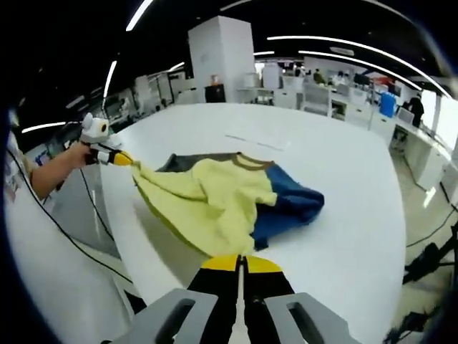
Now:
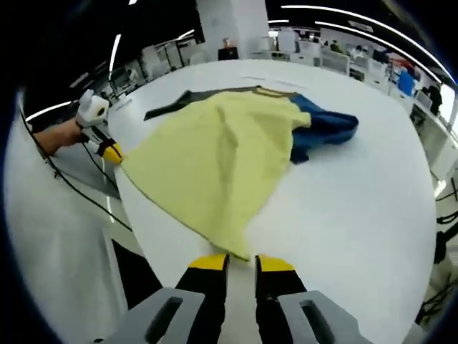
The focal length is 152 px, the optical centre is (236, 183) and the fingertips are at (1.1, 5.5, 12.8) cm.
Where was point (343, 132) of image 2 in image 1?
[307, 214]
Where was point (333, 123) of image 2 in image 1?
[297, 205]
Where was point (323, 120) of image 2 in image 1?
[289, 202]
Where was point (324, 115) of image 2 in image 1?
[291, 195]
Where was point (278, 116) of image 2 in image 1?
[250, 198]
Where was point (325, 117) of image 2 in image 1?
[292, 198]
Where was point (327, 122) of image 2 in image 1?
[292, 204]
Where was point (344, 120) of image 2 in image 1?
[310, 200]
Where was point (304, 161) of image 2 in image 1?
[264, 248]
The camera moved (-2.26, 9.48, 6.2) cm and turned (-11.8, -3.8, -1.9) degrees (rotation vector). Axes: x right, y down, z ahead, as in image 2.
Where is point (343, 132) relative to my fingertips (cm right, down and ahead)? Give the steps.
Same point in image 1: (307, 214)
Lens distortion: too large to triangulate
Depth ≈ 19.4 cm
Right of the camera ≈ 17.4 cm
Down from the camera ≈ -8.4 cm
From the fingertips = (right, down, depth) - fingertips = (17.4, -8.4, 19.4) - (1.1, 5.5, 12.8) = (16.3, -13.9, 6.6) cm
Between the fingers? no
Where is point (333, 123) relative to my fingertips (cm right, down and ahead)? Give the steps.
Same point in image 1: (297, 205)
Lens distortion: too large to triangulate
Depth ≈ 20.1 cm
Right of the camera ≈ 16.0 cm
Down from the camera ≈ -9.9 cm
From the fingertips = (right, down, depth) - fingertips = (16.0, -9.9, 20.1) - (1.1, 5.5, 12.8) = (14.9, -15.4, 7.3) cm
Between the fingers? no
